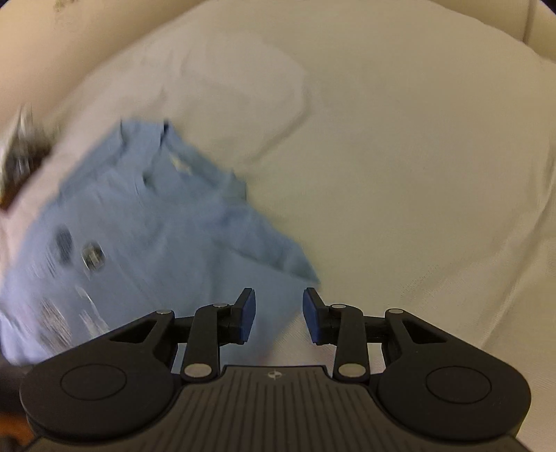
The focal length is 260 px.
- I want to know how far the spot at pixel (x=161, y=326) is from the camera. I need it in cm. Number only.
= 7.8
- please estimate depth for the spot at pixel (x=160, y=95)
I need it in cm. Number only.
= 37.9
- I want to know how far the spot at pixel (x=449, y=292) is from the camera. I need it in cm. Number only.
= 16.9
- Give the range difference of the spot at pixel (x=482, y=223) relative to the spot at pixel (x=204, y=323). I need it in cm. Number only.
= 9.8
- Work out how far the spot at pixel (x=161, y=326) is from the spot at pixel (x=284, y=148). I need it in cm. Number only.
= 23.0
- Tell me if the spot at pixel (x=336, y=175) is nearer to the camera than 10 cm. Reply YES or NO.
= NO
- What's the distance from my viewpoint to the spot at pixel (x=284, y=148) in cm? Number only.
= 26.7
